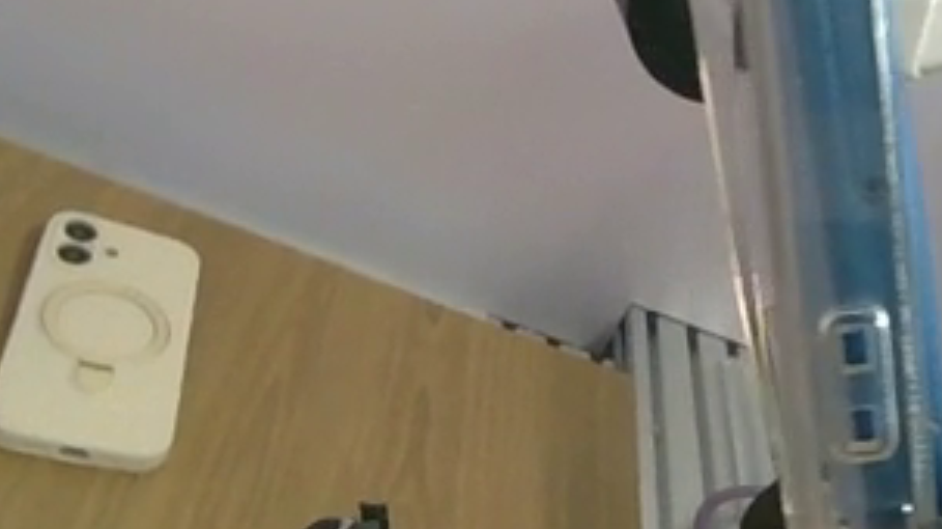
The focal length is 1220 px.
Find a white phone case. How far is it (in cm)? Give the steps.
Location: (94, 356)
Edge pixels: (13, 321), (180, 369)
Span in pixels = sqrt((180 - 13)**2 + (369 - 321)**2) = 174 px
Real span ~ 7.4 cm
Distance from the camera = focal length * real span / span in pixels = 1220 * 7.4 / 174 = 51.9 cm
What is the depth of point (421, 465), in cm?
59.6
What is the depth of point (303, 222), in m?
0.749
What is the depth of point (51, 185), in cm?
64.1
